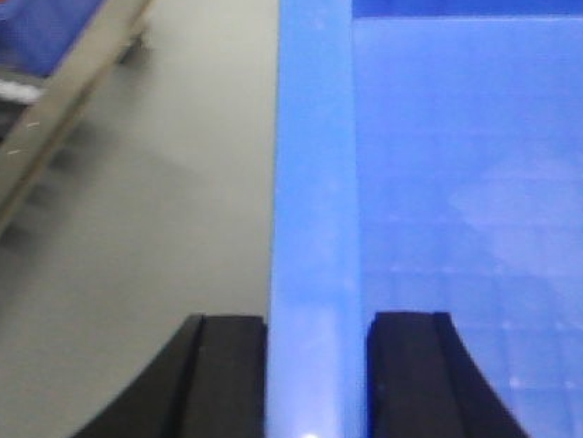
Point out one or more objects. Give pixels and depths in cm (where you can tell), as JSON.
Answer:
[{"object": "blue bin", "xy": [548, 216], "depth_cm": 29.2}, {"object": "metal roller rack", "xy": [26, 146]}]

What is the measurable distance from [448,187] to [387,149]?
0.110 feet

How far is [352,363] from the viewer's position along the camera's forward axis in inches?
4.27

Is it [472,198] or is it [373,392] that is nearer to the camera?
[373,392]

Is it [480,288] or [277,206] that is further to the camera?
[480,288]

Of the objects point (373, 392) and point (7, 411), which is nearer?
point (373, 392)

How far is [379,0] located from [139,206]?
96.1 centimetres

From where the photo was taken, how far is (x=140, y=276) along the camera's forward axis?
116.8cm

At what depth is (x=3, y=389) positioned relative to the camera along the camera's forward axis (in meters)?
1.12

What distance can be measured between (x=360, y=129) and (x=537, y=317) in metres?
0.11

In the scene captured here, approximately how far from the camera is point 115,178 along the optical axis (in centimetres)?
129.9

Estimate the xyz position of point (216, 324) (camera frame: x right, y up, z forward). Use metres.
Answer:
(-0.012, -0.016, 0.111)

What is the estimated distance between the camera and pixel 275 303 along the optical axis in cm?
9.9

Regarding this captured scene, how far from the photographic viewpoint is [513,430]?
8.6 centimetres

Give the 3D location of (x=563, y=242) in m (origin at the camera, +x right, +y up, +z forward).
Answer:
(0.111, -0.009, 0.286)

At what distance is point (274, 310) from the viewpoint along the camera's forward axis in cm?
9.9

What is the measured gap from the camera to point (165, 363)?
0.326 ft

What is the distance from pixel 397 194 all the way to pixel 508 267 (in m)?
0.06
